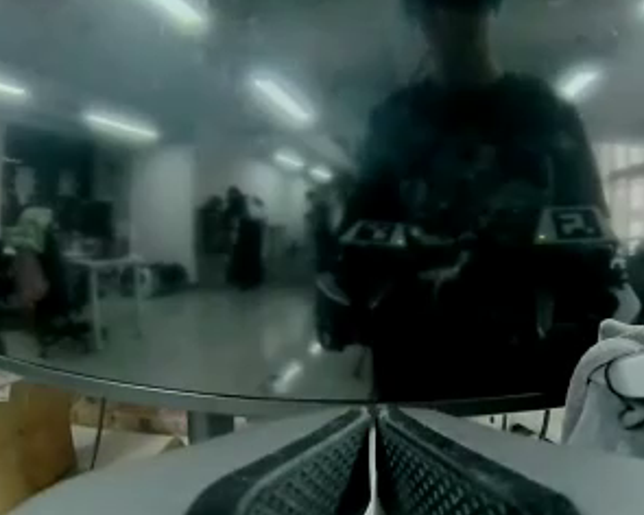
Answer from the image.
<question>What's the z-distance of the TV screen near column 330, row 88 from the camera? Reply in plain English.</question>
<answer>Roughly 8.7 inches from the viewpoint.</answer>
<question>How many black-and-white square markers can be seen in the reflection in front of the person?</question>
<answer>There are two square markers.</answer>
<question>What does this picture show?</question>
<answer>A gripper faces a large, dark, glossy screen that reflects a person in dark clothes and a room with ceiling lights.</answer>
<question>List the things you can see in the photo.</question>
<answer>There is a dark glossy screen with a person and a room reflected in it, black textured gripper fingers, a brown box, a light grey cloth and some dark cables.</answer>
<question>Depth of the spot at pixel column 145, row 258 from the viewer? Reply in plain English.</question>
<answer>Around 9.9 inches.</answer>
